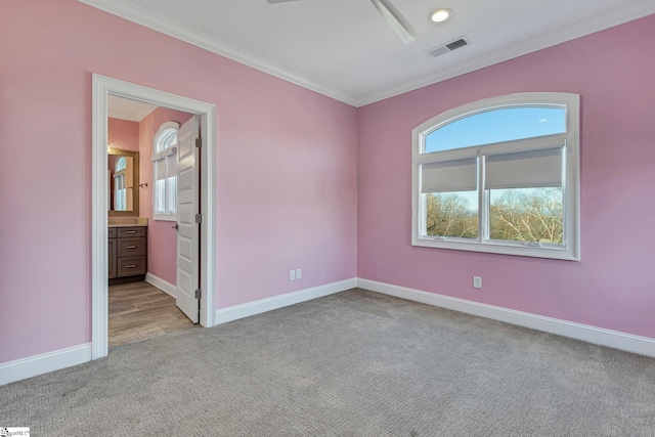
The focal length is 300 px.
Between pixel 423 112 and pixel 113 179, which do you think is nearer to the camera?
pixel 423 112

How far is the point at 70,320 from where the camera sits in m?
2.29

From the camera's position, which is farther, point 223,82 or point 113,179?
point 113,179

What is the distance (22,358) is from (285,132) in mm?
3068

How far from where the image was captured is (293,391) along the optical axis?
1.97 m

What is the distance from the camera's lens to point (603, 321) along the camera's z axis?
2670 mm

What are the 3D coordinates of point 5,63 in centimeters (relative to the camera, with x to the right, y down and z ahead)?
(-219, -105, 204)

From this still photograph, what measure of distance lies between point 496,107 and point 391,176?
1491 mm

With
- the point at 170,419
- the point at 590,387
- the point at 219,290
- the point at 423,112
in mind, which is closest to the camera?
the point at 170,419

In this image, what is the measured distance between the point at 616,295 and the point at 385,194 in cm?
262

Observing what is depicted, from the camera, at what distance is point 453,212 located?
3.77 metres

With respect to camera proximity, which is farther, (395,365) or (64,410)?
(395,365)

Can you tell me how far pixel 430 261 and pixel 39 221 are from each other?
151 inches

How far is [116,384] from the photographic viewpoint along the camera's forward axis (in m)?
2.04

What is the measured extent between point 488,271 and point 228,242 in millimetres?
2890

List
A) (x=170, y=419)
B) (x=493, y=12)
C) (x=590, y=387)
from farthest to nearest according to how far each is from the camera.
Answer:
(x=493, y=12) > (x=590, y=387) > (x=170, y=419)

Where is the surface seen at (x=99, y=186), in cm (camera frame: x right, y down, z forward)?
(-182, -25, 240)

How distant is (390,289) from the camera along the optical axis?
168 inches

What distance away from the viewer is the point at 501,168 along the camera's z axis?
329 cm

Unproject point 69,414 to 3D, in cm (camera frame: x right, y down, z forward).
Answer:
(-149, 113, 173)

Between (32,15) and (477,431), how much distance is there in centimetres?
392

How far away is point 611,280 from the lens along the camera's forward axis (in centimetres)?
263

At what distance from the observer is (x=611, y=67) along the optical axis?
2.62 metres
